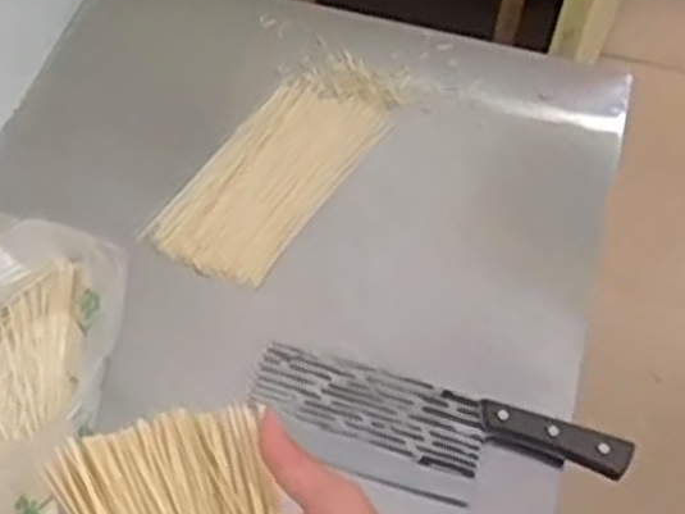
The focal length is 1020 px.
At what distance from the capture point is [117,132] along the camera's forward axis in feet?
3.821

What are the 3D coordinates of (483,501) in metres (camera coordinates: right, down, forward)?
(0.110, 0.194, 0.824)

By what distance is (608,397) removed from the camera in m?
1.801

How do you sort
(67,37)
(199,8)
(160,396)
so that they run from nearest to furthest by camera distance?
(160,396)
(67,37)
(199,8)

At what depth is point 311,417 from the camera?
848mm

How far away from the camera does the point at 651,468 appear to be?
1788mm

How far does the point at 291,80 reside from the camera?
1.059 meters

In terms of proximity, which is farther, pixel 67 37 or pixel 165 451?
pixel 67 37

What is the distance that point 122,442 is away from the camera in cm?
55.2

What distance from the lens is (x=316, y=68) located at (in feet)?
3.523

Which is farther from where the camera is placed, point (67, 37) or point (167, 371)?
point (67, 37)

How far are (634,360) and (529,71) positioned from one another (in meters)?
0.865

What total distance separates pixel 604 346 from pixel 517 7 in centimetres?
60.6

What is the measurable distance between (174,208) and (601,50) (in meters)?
1.482

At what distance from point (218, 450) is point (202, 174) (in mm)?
468

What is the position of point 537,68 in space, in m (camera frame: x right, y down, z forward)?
(0.205, -0.202, 1.114)

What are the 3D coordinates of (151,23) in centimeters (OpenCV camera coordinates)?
(-22.7, -27.6, 119.5)

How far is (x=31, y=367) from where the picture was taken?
2.646 ft

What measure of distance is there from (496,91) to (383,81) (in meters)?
0.128

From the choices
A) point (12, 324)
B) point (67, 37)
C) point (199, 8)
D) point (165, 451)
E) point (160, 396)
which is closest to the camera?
point (165, 451)

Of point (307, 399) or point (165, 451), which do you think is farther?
point (307, 399)

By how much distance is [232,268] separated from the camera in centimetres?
93.1

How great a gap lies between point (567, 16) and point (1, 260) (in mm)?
963
